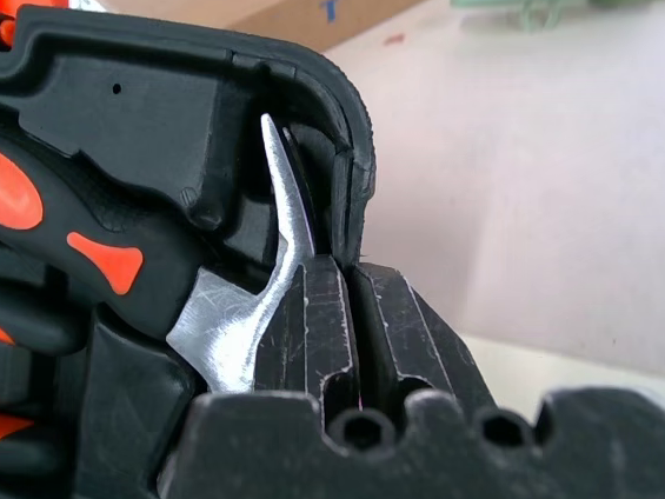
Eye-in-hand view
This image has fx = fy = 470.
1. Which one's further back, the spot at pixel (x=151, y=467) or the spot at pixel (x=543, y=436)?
spot at pixel (x=151, y=467)
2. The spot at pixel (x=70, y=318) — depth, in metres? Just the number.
0.139
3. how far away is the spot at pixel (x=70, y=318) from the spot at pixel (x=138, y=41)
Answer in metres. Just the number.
0.083
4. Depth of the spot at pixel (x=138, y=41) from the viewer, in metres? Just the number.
0.118
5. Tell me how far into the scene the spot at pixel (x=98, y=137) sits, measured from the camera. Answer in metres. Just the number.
0.122
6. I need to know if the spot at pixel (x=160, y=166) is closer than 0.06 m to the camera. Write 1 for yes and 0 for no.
0
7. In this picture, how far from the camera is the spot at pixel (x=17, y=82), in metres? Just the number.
0.123
